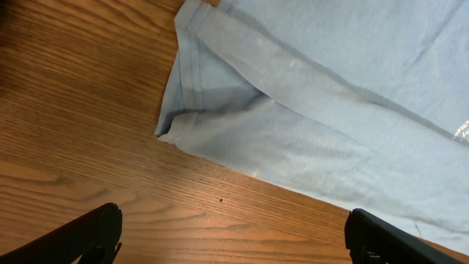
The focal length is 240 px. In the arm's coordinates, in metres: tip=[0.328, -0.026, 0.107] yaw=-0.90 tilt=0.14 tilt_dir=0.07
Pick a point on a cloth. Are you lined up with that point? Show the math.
Cloth: at (316, 94)
Where the gripper would land: (223, 127)
Error right in the picture ≈ 0.075 m
Error up in the picture ≈ 0.030 m
Picture right, in the arm's axes = (cos(yaw), sin(yaw)) = (cos(-0.90), sin(-0.90)) = (0.622, -0.783)
Picture up, in the arm's axes = (-sin(yaw), cos(yaw)) = (0.783, 0.622)
Move = error right * picture right + error up * picture up = 0.075 * (0.622, -0.783) + 0.030 * (0.783, 0.622) = (0.070, -0.040) m
New position = tip + move = (0.328, -0.026) + (0.070, -0.040) = (0.398, -0.066) m
Distance to move = sqrt(0.070^2 + (-0.040)^2) = 0.081 m
Lined up (within 0.02 m)? 0.081 >= 0.02, so no
